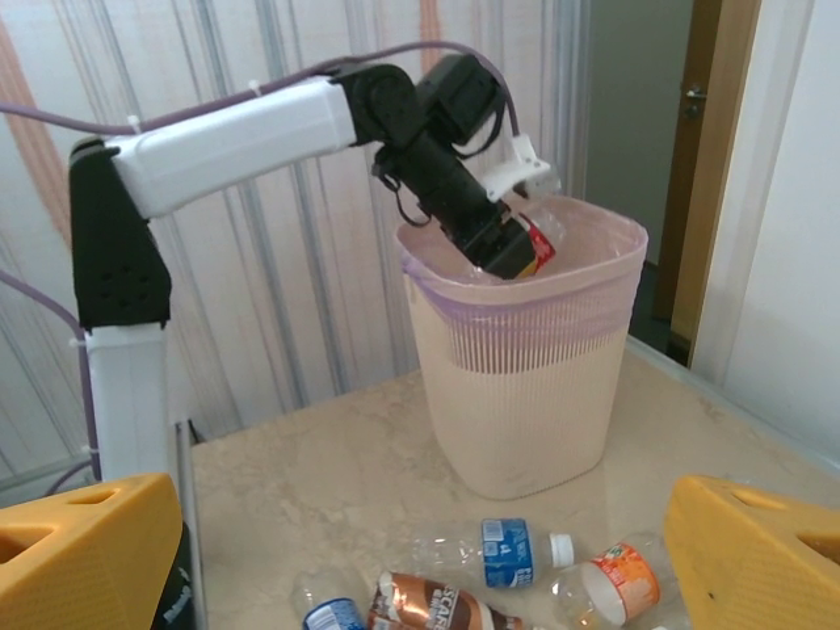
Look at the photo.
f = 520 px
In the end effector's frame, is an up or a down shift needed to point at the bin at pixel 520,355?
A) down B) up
A) down
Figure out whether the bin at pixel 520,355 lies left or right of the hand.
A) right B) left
A) right
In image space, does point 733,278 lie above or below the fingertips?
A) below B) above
B) above
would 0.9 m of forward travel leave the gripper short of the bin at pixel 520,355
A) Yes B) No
B) No
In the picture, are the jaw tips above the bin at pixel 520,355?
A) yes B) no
B) no
